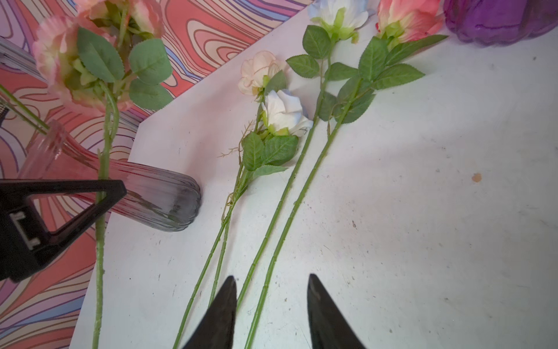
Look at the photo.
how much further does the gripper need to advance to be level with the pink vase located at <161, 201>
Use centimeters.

Ignoring sideways offset, the pink vase located at <161, 201> is ahead of the fingertips along the tool axis by 19.8 cm.

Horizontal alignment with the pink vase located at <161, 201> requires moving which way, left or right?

Aligning the TCP with the pink vase located at <161, 201> requires a shift to the left.

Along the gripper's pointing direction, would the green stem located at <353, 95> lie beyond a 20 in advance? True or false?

false

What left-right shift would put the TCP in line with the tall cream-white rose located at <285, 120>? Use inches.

The left/right displacement of the tall cream-white rose located at <285, 120> relative to the tool tip is 1.1 in right.

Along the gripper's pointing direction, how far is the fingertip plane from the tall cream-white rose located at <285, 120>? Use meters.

The tall cream-white rose located at <285, 120> lies ahead of the gripper tips, along the gripper axis, by 0.204 m.

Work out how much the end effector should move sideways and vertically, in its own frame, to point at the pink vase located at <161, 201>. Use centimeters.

To center the pink vase located at <161, 201> on the tool axis, the gripper moves 16.5 cm left and 8.9 cm down.

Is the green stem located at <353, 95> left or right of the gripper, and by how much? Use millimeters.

Compared with the fingertips, the green stem located at <353, 95> sits off to the side by 115 mm right.

